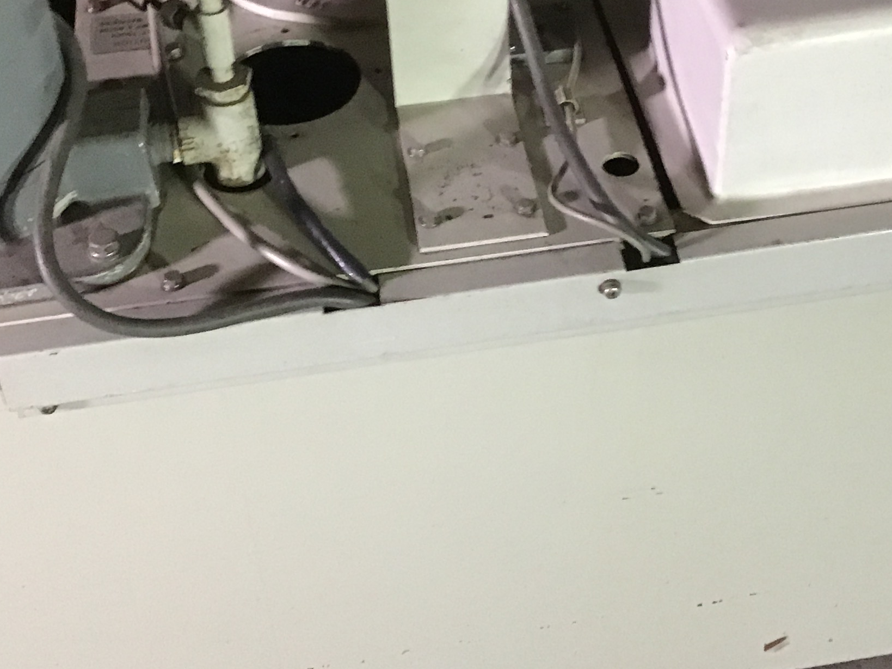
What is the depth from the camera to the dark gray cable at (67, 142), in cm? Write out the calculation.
Edge pixels: (58, 23), (375, 301)
Physical span across the view ≈ 24.2 cm
Apparent span = √((375 − 58)² + (301 − 23)²) = 422 px
Focal length ≈ 1590 px
Distance from the camera = focal length × physical span / apparent span = 1590 × 24.2 / 422 = 91.2 cm
